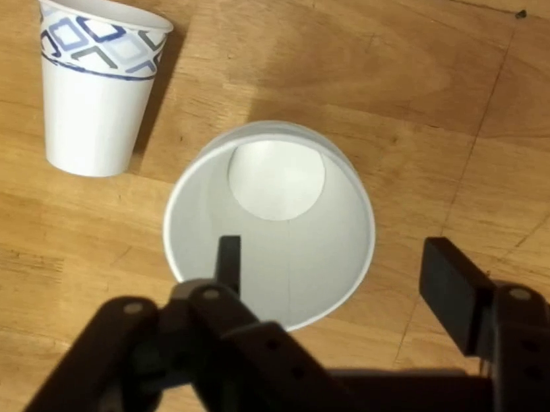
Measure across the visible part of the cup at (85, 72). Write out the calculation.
Physical span ≈ 10.8 cm
Endpoints: (58, 167), (107, 0)
Apparent span = sqrt((107 - 58)^2 + (167 - 0)^2) = 174 px
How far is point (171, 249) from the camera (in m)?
0.211
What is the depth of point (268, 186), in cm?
31.1
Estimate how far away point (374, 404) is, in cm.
8.6
